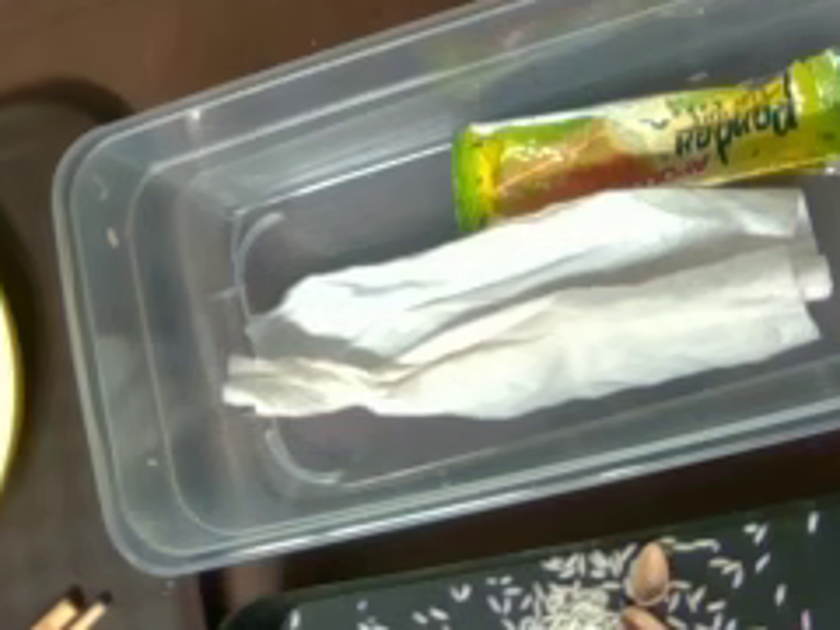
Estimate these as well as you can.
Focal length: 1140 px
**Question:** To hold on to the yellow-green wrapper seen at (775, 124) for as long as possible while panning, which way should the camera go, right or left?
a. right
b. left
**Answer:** a

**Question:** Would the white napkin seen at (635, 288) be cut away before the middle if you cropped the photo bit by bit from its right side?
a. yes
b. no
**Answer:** a

